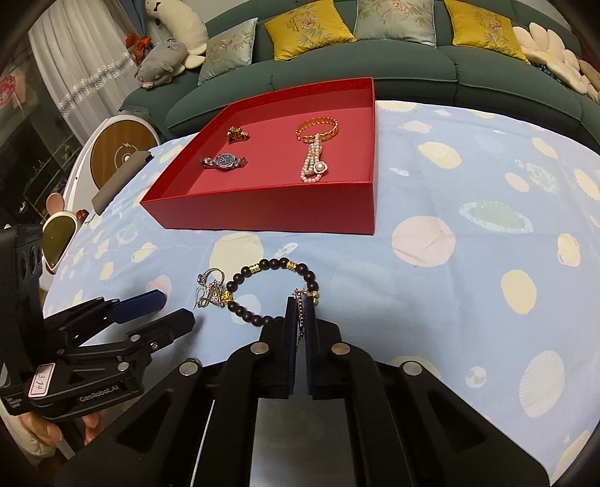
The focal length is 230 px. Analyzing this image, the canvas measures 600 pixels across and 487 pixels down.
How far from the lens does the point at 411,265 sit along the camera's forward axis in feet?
0.46

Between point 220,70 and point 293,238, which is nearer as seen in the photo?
point 293,238

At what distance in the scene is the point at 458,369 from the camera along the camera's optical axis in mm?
93

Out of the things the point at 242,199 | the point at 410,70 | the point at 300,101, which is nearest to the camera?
the point at 242,199

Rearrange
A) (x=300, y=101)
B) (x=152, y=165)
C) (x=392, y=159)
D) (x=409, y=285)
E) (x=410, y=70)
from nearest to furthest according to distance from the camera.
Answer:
(x=409, y=285) → (x=392, y=159) → (x=300, y=101) → (x=152, y=165) → (x=410, y=70)

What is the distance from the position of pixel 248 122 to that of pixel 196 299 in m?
0.32

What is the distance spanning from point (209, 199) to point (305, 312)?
0.12 metres

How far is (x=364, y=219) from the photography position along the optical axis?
0.15m

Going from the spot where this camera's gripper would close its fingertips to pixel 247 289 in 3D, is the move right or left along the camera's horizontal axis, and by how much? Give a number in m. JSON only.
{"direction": "left", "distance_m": 0.041}

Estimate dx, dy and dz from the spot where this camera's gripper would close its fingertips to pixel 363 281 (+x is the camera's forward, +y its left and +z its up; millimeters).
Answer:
(16, -40, 12)

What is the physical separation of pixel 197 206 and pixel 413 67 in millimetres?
817

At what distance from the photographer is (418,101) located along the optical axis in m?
0.65

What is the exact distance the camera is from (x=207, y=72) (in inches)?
41.04

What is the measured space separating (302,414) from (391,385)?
0.07 m

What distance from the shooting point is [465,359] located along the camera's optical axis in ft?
0.31

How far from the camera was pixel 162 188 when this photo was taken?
0.24m

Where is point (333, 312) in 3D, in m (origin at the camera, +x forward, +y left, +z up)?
(0.138, -0.021, -0.043)

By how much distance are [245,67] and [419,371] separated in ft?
4.31

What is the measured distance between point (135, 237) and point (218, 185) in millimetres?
146

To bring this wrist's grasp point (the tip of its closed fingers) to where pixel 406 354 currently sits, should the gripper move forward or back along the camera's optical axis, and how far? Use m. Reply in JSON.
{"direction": "back", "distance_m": 0.019}

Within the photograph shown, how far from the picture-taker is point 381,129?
0.24 m

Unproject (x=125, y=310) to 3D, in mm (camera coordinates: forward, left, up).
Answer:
(148, 148, -57)

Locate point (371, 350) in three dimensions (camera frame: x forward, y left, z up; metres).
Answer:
(0.118, -0.041, -0.061)

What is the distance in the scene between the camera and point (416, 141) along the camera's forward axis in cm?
21.5

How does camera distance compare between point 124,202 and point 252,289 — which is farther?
point 124,202

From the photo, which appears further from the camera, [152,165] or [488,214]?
[152,165]

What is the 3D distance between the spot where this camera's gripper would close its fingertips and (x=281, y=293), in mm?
31
